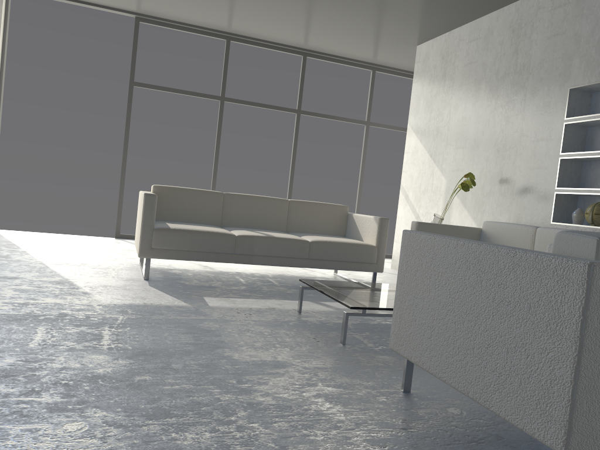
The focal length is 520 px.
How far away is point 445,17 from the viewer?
15.9 ft

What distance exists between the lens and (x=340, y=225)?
182 inches

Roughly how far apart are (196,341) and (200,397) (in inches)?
24.1

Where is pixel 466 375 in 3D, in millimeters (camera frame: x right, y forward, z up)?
(473, 1475, -427)

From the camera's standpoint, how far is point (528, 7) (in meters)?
4.20

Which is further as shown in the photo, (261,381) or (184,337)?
(184,337)

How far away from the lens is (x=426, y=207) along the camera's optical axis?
209 inches

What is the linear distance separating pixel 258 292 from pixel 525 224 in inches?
84.1

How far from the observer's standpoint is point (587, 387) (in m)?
1.15

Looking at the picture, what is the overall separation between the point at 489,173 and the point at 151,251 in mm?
2868

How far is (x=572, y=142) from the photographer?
12.4 feet

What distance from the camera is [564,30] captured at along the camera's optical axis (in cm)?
383

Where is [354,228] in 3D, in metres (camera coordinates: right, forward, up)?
(0.48, 4.51, -0.03)

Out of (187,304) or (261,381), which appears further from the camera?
(187,304)

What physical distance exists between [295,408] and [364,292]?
4.22 feet

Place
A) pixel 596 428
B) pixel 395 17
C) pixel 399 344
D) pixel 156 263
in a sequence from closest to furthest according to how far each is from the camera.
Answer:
pixel 596 428 < pixel 399 344 < pixel 156 263 < pixel 395 17

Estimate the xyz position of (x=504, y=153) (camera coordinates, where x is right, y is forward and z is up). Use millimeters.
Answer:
(1698, 4321, 592)

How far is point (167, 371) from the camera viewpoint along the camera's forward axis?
1857 millimetres

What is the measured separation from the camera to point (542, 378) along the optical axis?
122 cm

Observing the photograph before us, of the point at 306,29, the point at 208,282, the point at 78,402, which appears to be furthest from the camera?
the point at 306,29

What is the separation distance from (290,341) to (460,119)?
3.33m

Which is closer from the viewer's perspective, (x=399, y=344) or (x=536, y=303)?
(x=536, y=303)

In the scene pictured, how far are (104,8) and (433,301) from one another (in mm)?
5333
